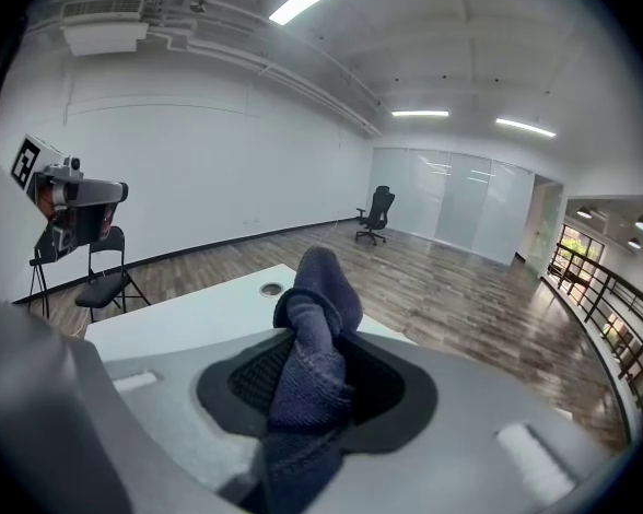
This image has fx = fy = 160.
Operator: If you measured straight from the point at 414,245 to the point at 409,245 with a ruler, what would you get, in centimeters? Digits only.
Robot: 18
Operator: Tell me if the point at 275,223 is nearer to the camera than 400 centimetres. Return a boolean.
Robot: True
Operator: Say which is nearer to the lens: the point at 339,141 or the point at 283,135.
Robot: point at 283,135
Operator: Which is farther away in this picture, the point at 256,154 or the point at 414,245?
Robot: point at 414,245
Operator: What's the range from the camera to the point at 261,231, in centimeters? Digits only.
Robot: 287
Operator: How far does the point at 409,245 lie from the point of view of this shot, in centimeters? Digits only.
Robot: 312
